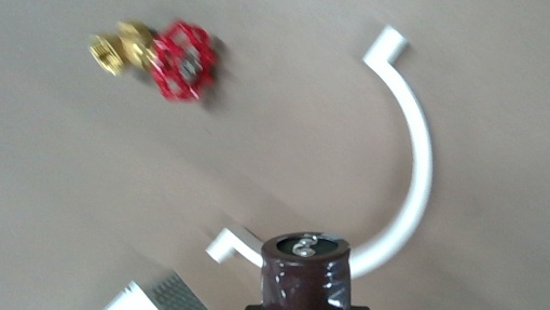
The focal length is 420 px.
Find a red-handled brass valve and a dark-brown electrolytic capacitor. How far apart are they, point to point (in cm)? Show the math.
Red-handled brass valve: pixel (179, 57), depth ≈ 25.6 cm
Dark-brown electrolytic capacitor: pixel (305, 270), depth ≈ 13.2 cm
Offset in the image plane ≈ 13.6 cm
Depth offset = 25.6 − 13.2 = 12.4 cm
Straight-line distance = √(offset in the image plane² + depth offset²) = √(13.6² + 12.4²) = 18.4 cm
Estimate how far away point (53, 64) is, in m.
0.323
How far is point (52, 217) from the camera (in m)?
0.354
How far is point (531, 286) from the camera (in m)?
0.276
